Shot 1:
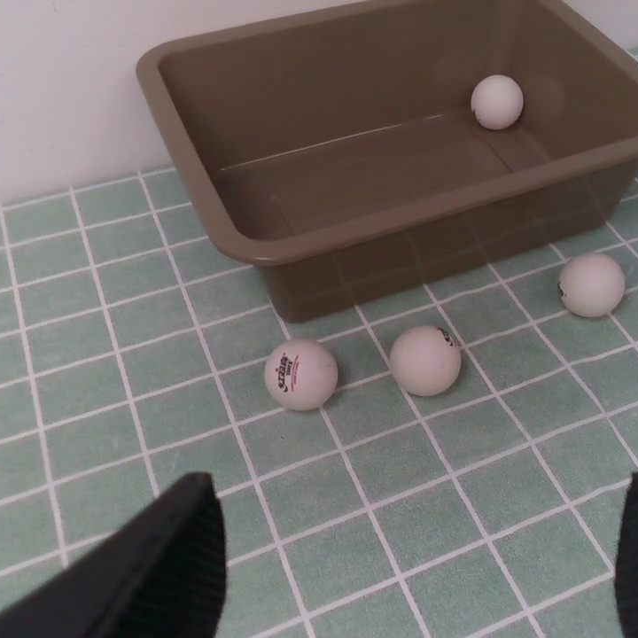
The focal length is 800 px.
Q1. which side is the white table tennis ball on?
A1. Right

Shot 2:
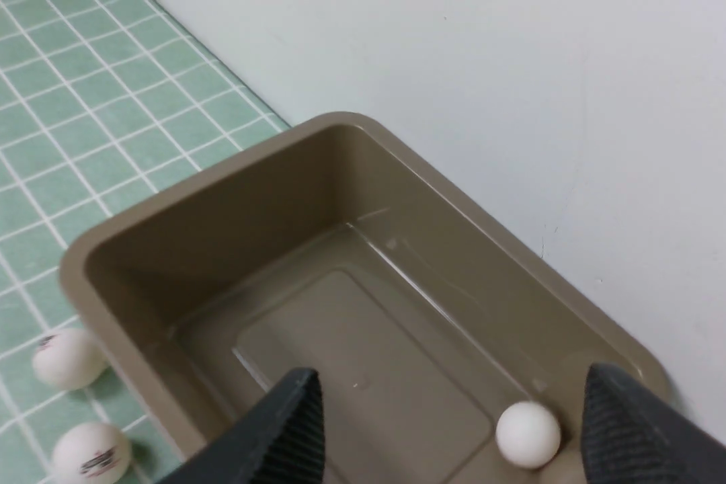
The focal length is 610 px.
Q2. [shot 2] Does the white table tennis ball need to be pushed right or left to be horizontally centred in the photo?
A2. Left

